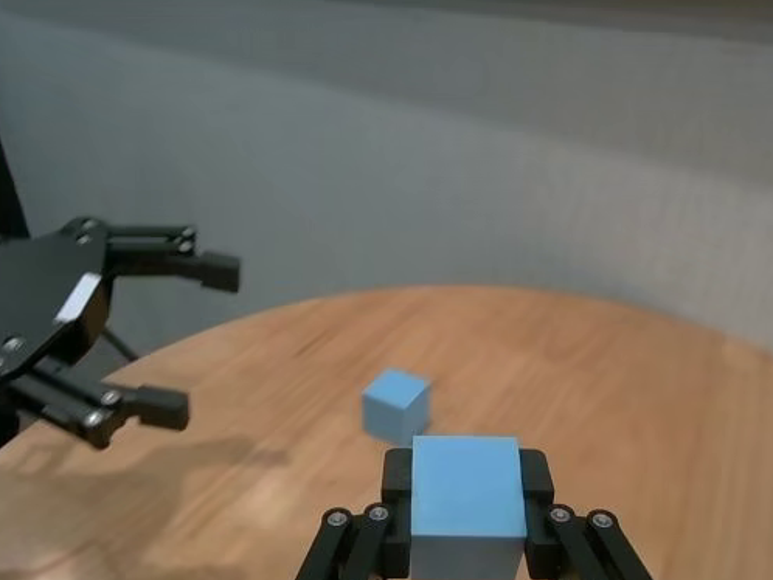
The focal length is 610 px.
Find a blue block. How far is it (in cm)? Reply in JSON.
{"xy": [466, 487], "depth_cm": 14.9}
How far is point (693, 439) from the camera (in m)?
0.372
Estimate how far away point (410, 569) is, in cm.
15.2
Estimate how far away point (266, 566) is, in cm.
29.0
